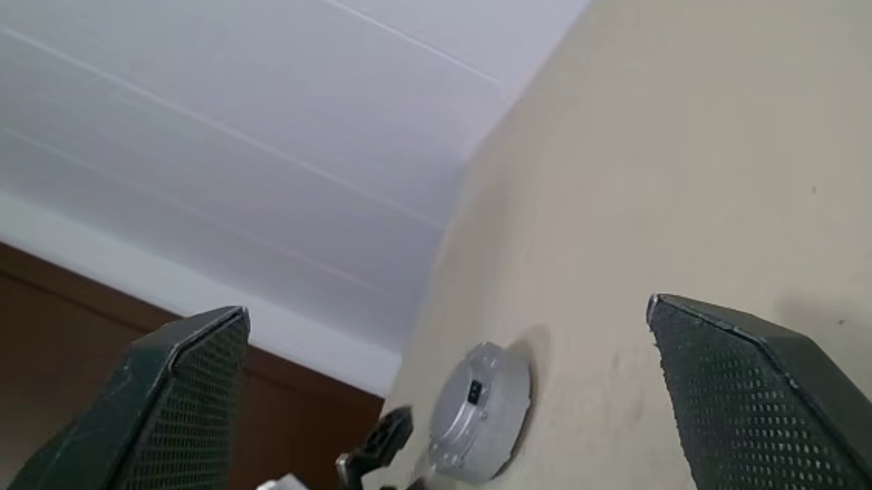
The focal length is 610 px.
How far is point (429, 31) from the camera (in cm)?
77.4
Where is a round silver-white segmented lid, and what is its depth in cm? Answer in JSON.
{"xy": [483, 405], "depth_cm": 36.2}
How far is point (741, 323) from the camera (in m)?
0.077
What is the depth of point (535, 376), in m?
0.378
